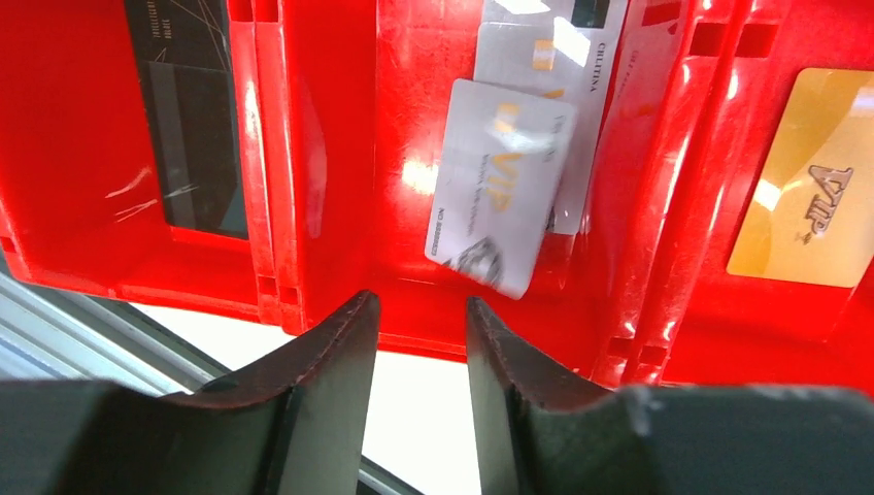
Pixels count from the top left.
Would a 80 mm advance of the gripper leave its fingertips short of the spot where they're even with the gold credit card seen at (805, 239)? No.
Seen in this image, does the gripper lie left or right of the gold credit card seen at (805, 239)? left
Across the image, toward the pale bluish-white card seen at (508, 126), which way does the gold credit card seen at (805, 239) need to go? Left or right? left
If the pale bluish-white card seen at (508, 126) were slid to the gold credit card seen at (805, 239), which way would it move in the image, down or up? down
